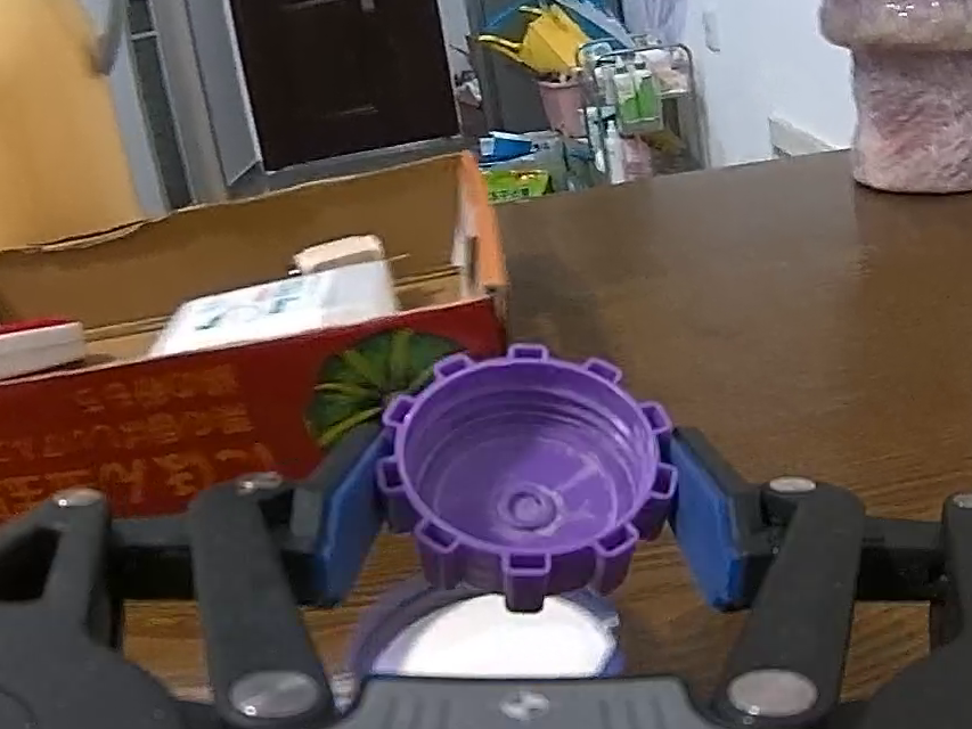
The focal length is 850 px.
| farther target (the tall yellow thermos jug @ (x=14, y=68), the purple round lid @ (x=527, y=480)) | tall yellow thermos jug |
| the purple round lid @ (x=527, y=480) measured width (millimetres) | 44 |
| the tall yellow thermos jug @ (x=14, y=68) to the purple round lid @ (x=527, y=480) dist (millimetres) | 499 |
